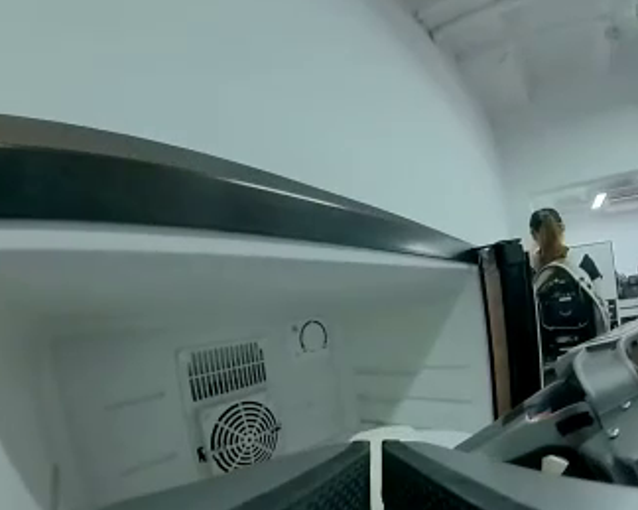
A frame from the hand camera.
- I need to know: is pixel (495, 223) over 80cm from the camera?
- Yes.
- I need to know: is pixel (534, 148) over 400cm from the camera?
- No.
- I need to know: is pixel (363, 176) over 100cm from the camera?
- No.
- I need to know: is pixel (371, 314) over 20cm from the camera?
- Yes.
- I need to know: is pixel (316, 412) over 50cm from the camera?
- No.
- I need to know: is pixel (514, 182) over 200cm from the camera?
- Yes.
